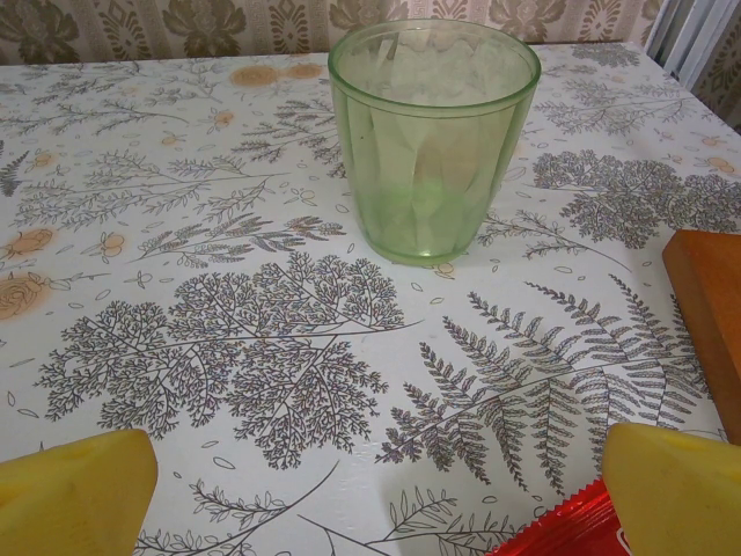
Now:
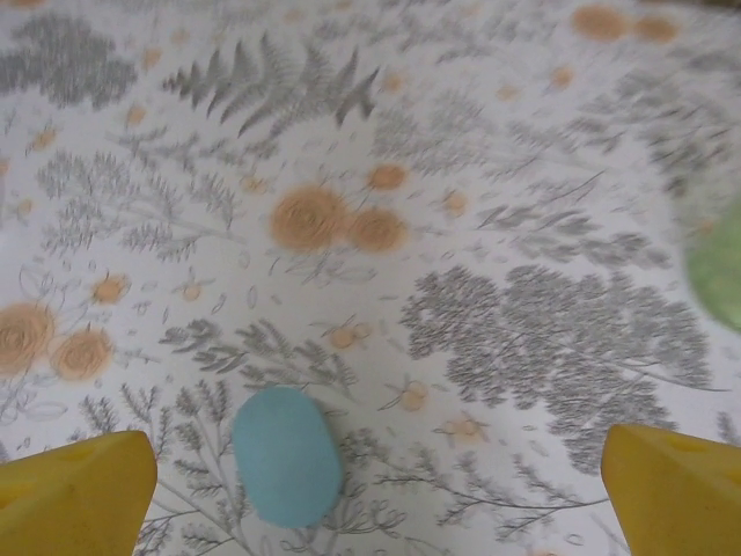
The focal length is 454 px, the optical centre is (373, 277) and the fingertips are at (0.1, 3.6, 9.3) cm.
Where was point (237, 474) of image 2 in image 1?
out of view
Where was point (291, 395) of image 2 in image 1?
out of view
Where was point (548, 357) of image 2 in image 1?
[227, 357]
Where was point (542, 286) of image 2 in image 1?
[215, 289]
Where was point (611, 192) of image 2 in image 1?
[281, 190]
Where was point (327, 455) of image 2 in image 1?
out of view
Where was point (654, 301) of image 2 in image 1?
[336, 266]
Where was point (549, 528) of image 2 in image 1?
out of view
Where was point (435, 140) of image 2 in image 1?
[91, 195]
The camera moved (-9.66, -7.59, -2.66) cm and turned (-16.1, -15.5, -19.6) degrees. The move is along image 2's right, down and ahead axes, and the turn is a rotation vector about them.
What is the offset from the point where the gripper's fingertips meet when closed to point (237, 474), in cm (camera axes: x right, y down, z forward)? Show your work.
Same point in image 1: out of view, so can't triangulate
Depth by eye ≈ 21.1 cm
Right of the camera = (x - centre x) · depth / focal length = (237 - 373) · 21.1 / 454 = -6.3 cm
Down from the camera = (y - centre y) · depth / focal length = (474 - 277) · 21.1 / 454 = 9.2 cm
Offset = (right, down, depth) - fingertips = (-6.3, 9.2, 21.1) - (0.1, 3.6, 9.3) = (-6.4, 5.6, 11.8) cm
Is that point where the fingertips would close? no
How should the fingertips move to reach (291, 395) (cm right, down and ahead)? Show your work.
Same point in image 1: out of view, so can't triangulate
Depth by eye ≈ 20.2 cm
Right of the camera = (x - centre x) · depth / focal length = (291 - 373) · 20.2 / 454 = -3.6 cm
Down from the camera = (y - centre y) · depth / focal length = (395 - 277) · 20.2 / 454 = 5.3 cm
Offset = (right, down, depth) - fingertips = (-3.6, 5.3, 20.2) - (0.1, 3.6, 9.3) = (-3.7, 1.7, 10.9) cm
Is that point where the fingertips would close? no
